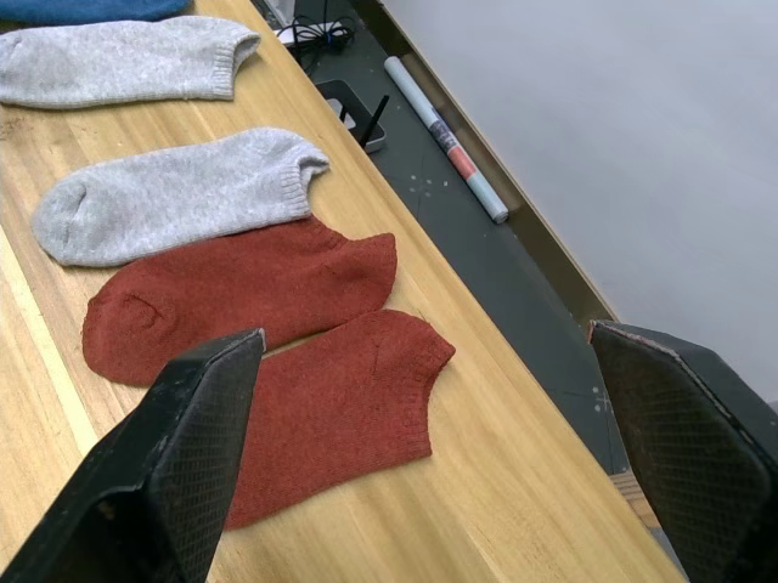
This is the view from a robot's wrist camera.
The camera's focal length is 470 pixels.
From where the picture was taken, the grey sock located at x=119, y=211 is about 12 inches away.
